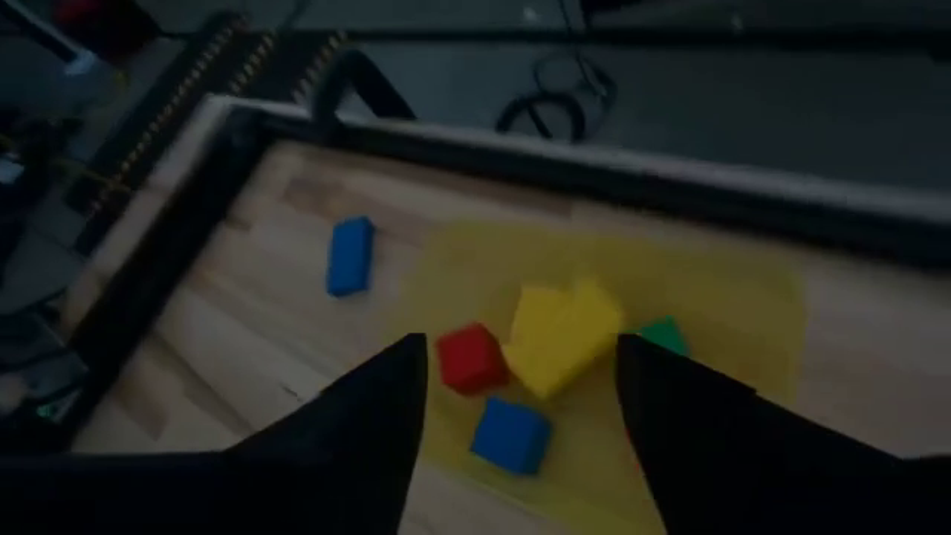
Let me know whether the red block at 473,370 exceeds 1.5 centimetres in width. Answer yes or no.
yes
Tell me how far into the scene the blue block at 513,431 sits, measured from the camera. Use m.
Maybe 0.246 metres.
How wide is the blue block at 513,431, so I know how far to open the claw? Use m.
Maybe 0.036 metres.
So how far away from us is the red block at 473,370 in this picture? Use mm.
About 270 millimetres from the camera.
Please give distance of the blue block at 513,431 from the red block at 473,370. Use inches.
About 1.6 inches apart.
